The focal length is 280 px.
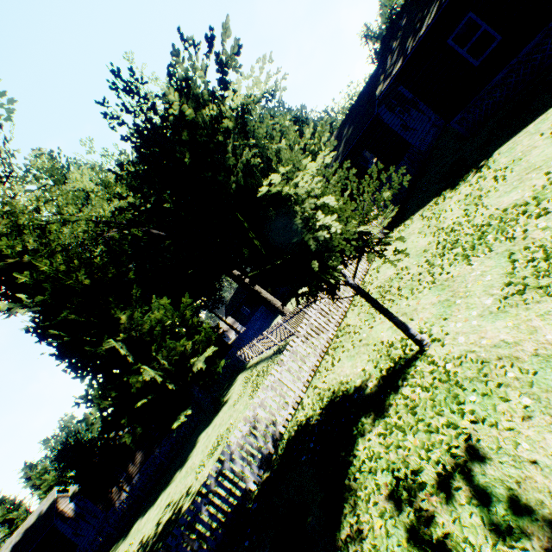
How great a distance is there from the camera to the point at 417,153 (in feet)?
59.3

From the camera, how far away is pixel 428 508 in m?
3.53

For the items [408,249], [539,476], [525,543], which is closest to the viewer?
[525,543]

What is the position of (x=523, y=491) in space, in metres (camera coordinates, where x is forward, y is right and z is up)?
(2.93, 2.62, -2.28)

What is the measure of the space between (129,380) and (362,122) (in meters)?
22.8

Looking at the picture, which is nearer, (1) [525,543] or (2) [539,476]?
(1) [525,543]

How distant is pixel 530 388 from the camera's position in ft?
10.9

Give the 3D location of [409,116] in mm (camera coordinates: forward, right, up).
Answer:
(19703, 9513, 11422)

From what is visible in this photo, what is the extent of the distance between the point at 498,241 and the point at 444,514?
4868 mm

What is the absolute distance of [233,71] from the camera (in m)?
4.15

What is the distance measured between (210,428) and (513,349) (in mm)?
18791

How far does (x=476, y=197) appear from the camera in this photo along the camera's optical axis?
7.93 meters

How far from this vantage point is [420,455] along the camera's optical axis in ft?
12.6

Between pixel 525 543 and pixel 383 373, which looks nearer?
pixel 525 543

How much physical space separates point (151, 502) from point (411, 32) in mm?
29508

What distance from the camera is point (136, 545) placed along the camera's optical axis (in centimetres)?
1377

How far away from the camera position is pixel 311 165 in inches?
124

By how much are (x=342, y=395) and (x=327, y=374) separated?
169cm

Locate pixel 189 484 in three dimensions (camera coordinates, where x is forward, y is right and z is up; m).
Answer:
(13.20, -4.14, -9.96)

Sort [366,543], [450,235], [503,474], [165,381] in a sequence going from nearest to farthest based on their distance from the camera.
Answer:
[503,474]
[366,543]
[450,235]
[165,381]

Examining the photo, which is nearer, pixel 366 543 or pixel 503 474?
pixel 503 474

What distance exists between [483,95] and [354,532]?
15964 millimetres

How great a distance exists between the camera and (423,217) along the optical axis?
34.4 ft
